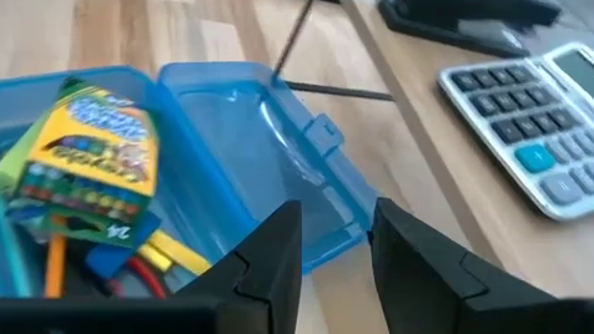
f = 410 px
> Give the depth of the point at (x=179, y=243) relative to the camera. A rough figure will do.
I'd estimate 11 in.
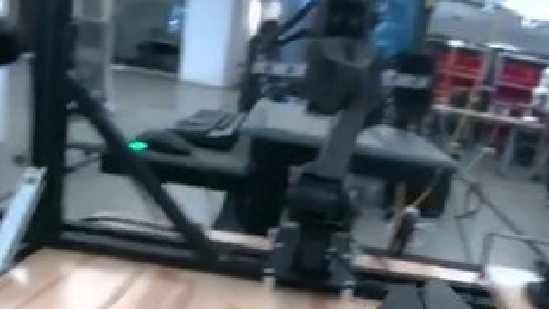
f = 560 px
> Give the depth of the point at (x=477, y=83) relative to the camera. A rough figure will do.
I'd estimate 184 in.
